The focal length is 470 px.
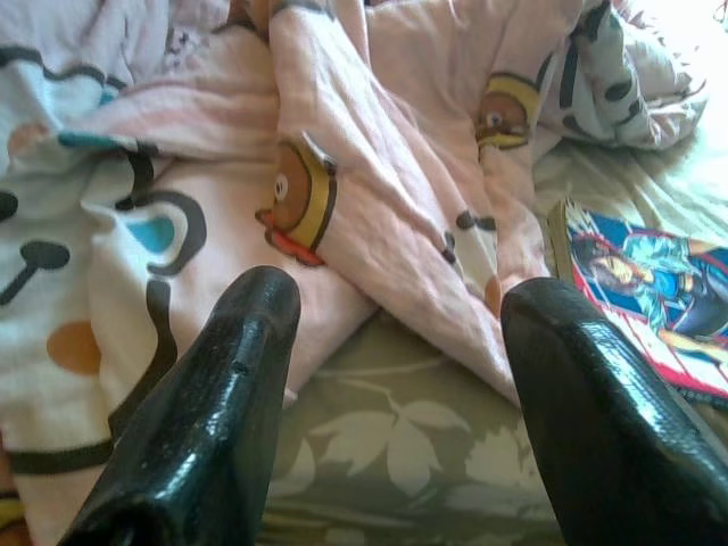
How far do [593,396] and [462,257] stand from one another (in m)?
0.23

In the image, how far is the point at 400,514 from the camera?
0.30 meters

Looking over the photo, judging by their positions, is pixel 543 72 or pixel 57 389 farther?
pixel 543 72

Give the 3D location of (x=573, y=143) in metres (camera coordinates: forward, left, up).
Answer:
(0.468, -0.213, 0.131)

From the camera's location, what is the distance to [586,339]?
0.07 meters

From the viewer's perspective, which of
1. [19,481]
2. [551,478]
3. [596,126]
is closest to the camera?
[551,478]

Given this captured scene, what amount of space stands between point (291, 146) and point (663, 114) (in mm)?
429

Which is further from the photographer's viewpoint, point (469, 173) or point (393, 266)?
point (469, 173)

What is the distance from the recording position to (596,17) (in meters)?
0.34

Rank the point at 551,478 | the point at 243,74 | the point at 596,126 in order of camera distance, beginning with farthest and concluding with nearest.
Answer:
1. the point at 596,126
2. the point at 243,74
3. the point at 551,478

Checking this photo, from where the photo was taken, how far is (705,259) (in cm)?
39.7

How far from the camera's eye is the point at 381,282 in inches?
9.91

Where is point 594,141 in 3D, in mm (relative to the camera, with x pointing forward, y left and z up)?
(453, -226, 129)

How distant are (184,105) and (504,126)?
0.779ft

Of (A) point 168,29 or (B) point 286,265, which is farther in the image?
(A) point 168,29

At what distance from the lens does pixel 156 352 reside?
0.701 ft

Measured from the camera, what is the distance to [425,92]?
14.16 inches

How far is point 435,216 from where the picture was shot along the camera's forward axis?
28.2 cm

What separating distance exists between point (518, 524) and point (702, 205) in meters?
0.38

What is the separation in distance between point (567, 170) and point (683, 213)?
127 millimetres

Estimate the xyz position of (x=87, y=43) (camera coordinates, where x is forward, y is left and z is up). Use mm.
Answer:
(300, 181, 149)

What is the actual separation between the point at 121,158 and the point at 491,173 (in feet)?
0.83

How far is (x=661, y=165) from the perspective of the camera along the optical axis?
1.640 ft
